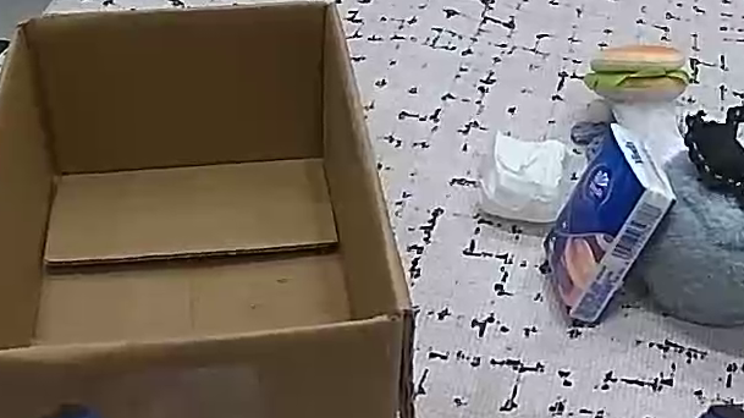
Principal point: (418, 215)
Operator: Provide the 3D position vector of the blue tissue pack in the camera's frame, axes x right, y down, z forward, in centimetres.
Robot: (8.9, 0.2, 36.9)
